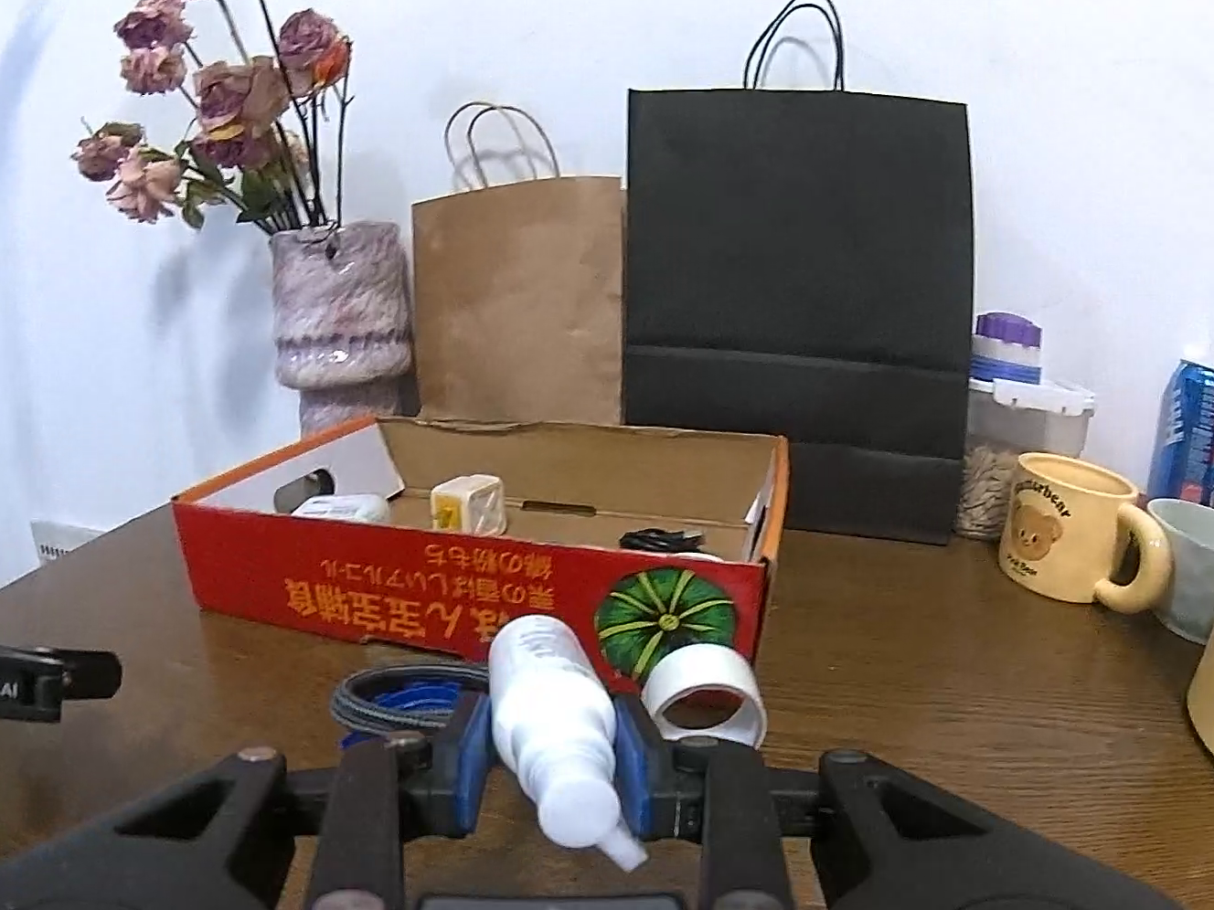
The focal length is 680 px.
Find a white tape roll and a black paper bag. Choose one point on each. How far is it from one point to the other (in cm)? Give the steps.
White tape roll: at (699, 666), depth ~ 23.7 cm
Black paper bag: at (796, 229), depth ~ 41.0 cm
Gap across the image ~ 28.6 cm
Depth gap = 41.0 - 23.7 = 17.3 cm
Distance = sqrt(gap across the image**2 + depth gap**2) = sqrt(28.6**2 + 17.3**2) = 33.4 cm
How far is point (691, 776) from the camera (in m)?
0.098
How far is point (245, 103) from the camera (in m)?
0.408
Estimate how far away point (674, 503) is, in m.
0.488
